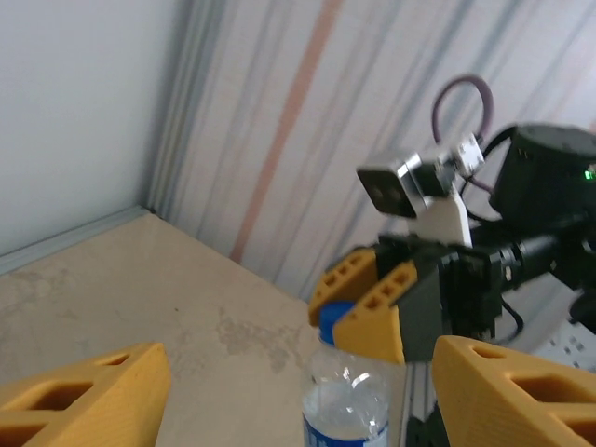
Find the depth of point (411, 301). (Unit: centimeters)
20.5 cm

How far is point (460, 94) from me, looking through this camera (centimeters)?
67.2 cm

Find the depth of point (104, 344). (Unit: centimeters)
55.8 cm

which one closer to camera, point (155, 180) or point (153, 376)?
point (153, 376)

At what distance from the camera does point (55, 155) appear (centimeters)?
68.7 cm

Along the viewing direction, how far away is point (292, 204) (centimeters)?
84.8 cm

